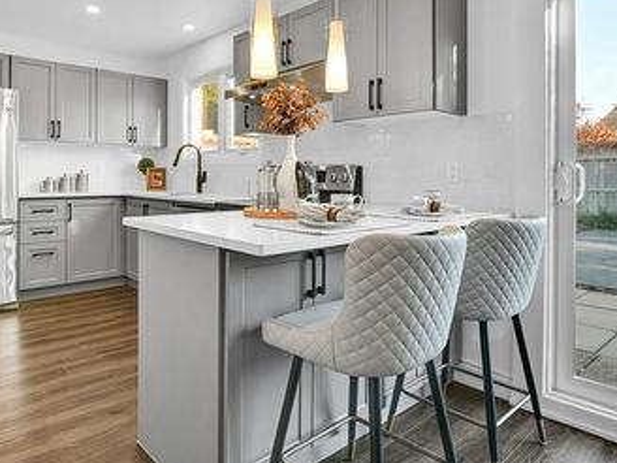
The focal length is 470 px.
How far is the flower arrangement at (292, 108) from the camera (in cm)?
202.5
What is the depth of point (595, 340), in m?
2.285
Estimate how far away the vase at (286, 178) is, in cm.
210.9
